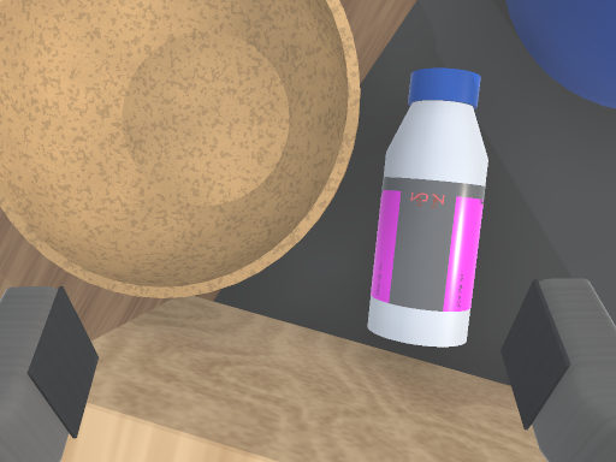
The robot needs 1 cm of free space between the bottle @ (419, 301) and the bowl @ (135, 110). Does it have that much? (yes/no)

Yes.

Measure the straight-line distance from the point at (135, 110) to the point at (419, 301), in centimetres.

Approx. 17 cm.

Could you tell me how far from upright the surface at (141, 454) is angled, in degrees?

Approx. 90°.

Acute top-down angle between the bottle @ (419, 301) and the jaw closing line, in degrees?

Approx. 84°.

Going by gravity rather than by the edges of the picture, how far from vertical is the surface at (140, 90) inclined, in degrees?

Approx. 90°.

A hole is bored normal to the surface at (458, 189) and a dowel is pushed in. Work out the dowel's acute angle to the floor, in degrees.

Approx. 67°.

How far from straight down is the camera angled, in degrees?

Approx. 7°.

